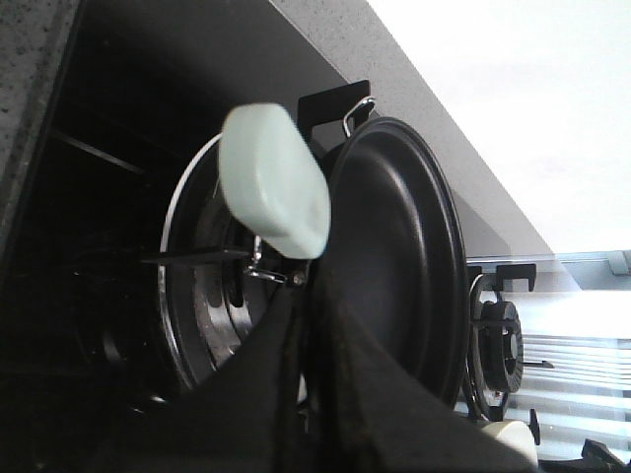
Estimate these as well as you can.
depth to the point at (66, 383): 18.7 cm.
shallower of the point at (393, 68) and the point at (307, 311): The point at (307, 311).
the point at (117, 114) observed depth: 21.7 cm.
